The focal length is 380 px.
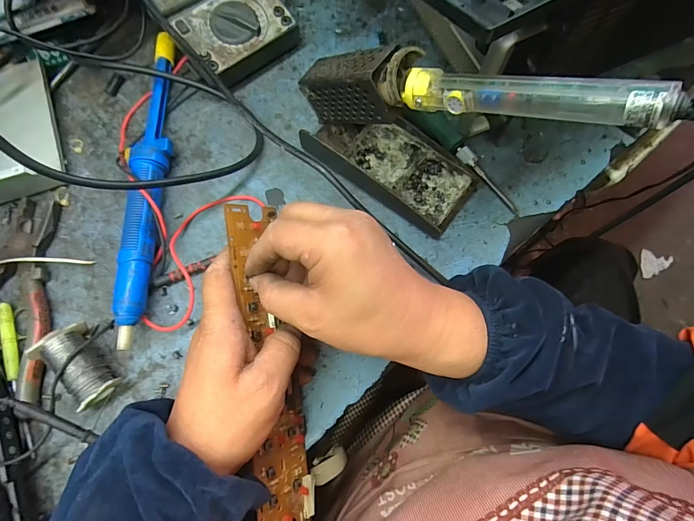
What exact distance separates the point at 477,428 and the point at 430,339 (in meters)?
0.140

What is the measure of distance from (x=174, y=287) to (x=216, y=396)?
0.155 m

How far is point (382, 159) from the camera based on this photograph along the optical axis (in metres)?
0.371

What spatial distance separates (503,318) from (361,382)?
13.1 cm

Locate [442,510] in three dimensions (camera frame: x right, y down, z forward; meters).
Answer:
(0.058, 0.153, 0.232)

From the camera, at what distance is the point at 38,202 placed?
0.375m

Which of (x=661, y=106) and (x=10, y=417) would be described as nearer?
(x=661, y=106)

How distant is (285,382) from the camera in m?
0.245

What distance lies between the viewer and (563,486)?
206mm

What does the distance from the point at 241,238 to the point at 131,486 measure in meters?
0.162

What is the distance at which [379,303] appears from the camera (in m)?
0.225

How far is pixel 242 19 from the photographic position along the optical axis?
1.214ft

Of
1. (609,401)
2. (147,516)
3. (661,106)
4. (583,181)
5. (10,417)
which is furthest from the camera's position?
(583,181)

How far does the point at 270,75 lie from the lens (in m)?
0.413

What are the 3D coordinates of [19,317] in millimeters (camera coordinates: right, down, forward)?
(-292, 50, 339)

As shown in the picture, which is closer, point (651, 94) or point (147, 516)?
point (651, 94)

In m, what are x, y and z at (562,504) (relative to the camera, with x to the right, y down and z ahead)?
(0.113, 0.128, 0.200)

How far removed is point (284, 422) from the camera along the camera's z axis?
11.38 inches

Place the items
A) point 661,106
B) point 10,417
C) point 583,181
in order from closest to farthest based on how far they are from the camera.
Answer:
1. point 661,106
2. point 10,417
3. point 583,181

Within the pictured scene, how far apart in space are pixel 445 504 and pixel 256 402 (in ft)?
0.435

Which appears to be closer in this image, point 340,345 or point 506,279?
point 340,345

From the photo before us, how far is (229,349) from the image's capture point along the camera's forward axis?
23.6 centimetres

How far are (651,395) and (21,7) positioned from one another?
0.627 metres
